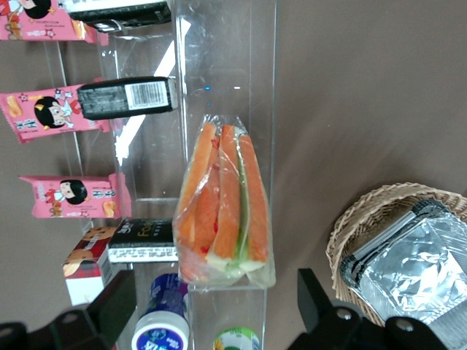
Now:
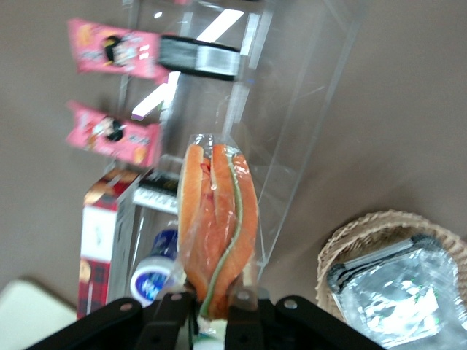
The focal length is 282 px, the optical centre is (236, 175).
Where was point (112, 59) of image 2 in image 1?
[50, 121]
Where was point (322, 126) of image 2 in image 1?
[287, 122]
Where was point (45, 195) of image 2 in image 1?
[33, 273]
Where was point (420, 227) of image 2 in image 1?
[418, 195]
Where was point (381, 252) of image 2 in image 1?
[387, 232]
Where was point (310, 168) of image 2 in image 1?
[290, 167]
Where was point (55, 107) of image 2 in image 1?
[14, 184]
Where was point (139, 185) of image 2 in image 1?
[109, 245]
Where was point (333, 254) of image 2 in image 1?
[339, 247]
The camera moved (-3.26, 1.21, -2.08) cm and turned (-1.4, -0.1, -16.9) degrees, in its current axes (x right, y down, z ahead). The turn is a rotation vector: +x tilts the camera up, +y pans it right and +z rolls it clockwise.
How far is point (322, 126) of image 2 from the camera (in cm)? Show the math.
Match in image 1: (287, 122)
Lens distortion: small
Without the rotation = (287, 122) rotated by (1.4, 0.1, 16.9) degrees = (302, 132)
Shift in x = 302 - 322 = -20 px
Pixels from centre = 302 - 236 = 66 px
Depth = (focal length * move right - pixels from centre * move ahead) / shift = (282 * (-3.26) - 66 * (-2.08)) / (-20) = (-919.32 - (-137.28)) / (-20) = -782.04 / (-20) = 39.1 cm
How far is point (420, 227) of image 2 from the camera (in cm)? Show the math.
Match in image 1: (418, 195)
Lens distortion: small
Without the rotation = (418, 195) rotated by (1.4, 0.1, 16.9) degrees = (405, 240)
Shift in x = 405 - 420 = -15 px
Pixels from centre = 405 - 236 = 169 px
Depth = (focal length * move right - pixels from centre * move ahead) / shift = (282 * (-3.26) - 169 * (-2.08)) / (-15) = (-919.32 - (-351.52)) / (-15) = -567.8 / (-15) = 37.9 cm
